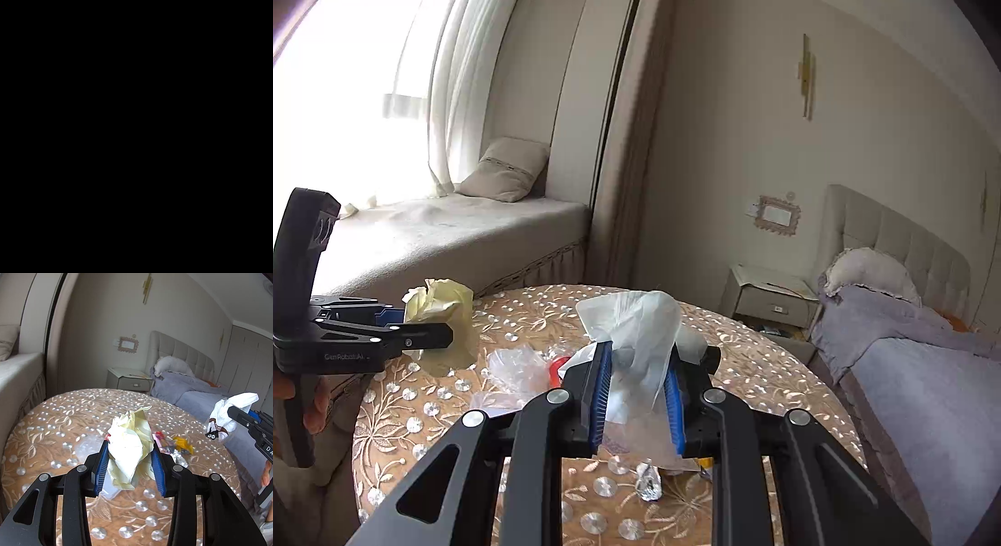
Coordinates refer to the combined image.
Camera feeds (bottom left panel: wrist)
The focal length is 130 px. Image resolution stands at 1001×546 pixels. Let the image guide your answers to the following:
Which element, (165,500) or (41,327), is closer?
(165,500)

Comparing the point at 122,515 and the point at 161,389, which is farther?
the point at 161,389

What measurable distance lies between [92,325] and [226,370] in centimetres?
341.5

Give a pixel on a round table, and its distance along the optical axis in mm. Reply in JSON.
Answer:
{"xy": [29, 441], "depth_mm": 238}

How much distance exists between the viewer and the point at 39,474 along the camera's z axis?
0.183 meters

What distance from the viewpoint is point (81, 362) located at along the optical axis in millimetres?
1348

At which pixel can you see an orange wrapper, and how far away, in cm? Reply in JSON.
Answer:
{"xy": [182, 444], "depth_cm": 35.9}

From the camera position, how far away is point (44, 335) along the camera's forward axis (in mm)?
702

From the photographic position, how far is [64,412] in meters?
0.386

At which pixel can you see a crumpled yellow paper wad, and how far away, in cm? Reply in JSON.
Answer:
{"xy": [128, 447], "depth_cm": 9.4}

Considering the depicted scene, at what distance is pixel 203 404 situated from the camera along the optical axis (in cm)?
107.3

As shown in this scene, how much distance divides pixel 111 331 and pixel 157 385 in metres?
0.866

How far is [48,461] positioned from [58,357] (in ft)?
2.889

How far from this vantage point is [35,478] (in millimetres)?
170

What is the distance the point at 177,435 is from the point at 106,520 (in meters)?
0.356

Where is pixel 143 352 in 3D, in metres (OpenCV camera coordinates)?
(0.105, -0.785, 1.668)

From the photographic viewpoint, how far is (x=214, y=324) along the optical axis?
6.483ft

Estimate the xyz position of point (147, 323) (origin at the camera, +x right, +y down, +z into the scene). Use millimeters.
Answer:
(168, -1156, 1453)

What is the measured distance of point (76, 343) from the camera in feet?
3.911

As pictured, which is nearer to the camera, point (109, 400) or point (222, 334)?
point (109, 400)
